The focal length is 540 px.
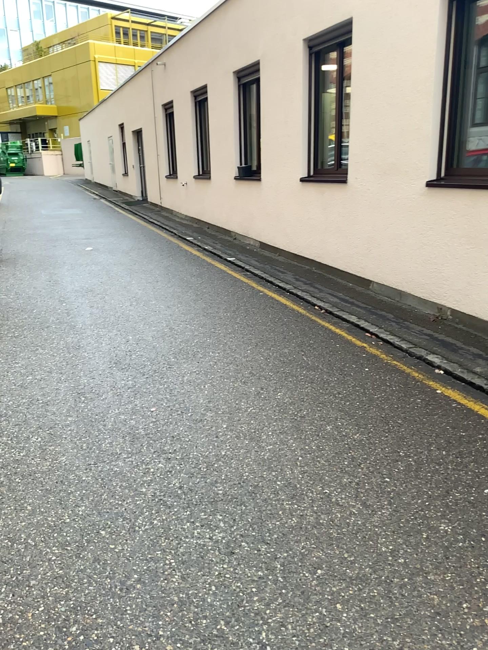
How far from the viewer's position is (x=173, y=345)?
178 inches

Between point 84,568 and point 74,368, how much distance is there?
212 cm

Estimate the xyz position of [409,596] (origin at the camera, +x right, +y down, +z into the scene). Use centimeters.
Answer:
(60, 102, 197)

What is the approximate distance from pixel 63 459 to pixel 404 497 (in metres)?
1.72

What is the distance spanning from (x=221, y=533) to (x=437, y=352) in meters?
2.77

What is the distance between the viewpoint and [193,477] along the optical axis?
8.81 feet

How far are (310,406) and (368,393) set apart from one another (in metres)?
0.48

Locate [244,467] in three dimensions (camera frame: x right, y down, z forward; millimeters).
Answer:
(5, 768, 2779)

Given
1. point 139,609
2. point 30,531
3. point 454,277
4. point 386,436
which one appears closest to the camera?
point 139,609

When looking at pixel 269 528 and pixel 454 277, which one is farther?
pixel 454 277

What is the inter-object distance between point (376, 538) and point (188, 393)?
1.70m

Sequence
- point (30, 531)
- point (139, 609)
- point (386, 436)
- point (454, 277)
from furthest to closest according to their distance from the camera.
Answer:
point (454, 277)
point (386, 436)
point (30, 531)
point (139, 609)

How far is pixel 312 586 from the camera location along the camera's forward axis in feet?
6.57

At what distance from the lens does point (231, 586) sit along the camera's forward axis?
200 cm

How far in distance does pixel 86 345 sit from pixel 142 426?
5.00 feet

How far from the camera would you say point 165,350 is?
4.41 m

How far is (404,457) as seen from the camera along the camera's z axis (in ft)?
9.48

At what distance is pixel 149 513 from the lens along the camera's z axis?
2.41m

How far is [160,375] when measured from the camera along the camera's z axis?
3912 millimetres

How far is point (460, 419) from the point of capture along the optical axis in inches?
131

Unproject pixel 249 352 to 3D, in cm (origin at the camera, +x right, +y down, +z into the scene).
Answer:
(5, 29, 440)

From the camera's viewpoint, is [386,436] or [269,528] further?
[386,436]
